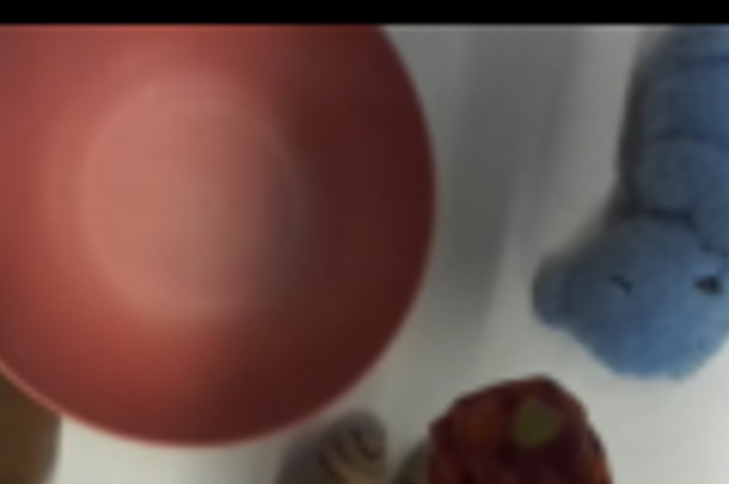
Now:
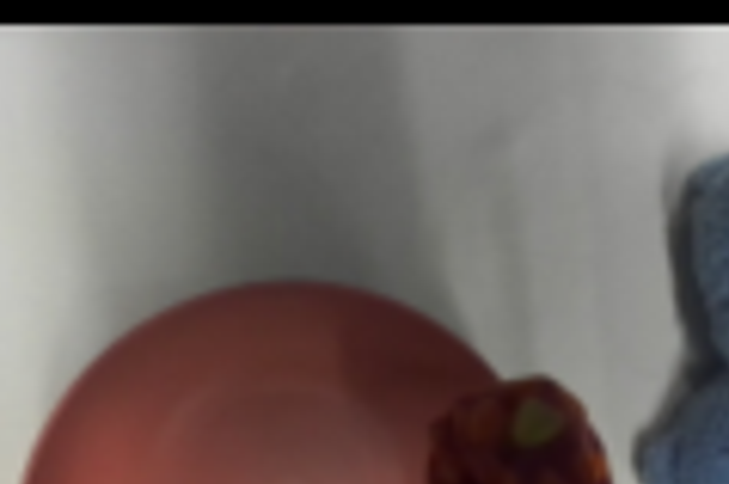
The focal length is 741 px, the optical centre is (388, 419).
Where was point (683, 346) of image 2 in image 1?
[612, 191]
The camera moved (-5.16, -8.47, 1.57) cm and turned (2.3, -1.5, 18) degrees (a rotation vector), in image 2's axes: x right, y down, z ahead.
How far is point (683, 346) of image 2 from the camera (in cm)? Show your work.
In image 1: (612, 191)
Lens distortion: small
Corrected for the turn = (612, 191) rotated by (-2.3, 1.5, -18) degrees = (553, 161)
Shift in y = 161 - 346 = -185 px
Pixels from centre = 161 - 419 = -258 px
Depth = (focal length · move down - pixels from centre · move ahead) / shift = (741 · (-8.47) - (-258) · 1.57) / (-185) = (-6276.27 - (-405.06)) / (-185) = -5871.21 / (-185) = 31.7 cm
